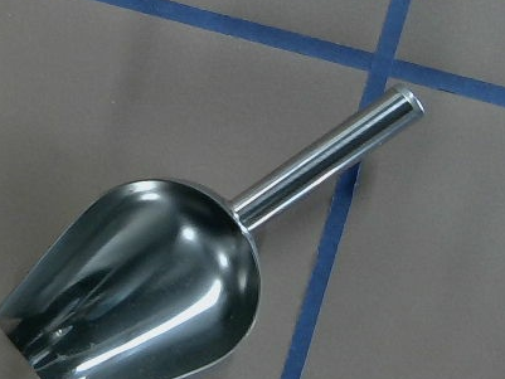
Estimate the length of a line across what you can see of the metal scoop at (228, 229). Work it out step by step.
True span ≈ 22.8 cm
Opposite edges: (34, 367), (415, 98)
Span in pixels = √((415 − 34)² + (367 − 98)²) = 466 px
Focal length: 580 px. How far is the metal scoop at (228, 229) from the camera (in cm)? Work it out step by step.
Depth = focal length × true span ÷ span in pixels = 580 × 22.8 ÷ 466 = 28.4 cm
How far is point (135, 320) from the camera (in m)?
0.29
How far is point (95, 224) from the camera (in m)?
0.28
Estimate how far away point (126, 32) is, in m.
0.32
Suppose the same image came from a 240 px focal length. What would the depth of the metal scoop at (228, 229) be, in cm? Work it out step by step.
Depth = focal length × true span ÷ span in pixels = 240 × 22.8 ÷ 466 = 11.7 cm
